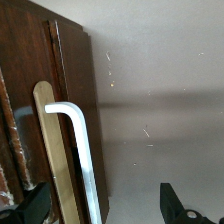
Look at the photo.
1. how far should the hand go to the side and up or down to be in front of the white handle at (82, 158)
Left by 22 millimetres, up by 22 millimetres.
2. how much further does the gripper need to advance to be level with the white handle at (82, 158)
13 millimetres.
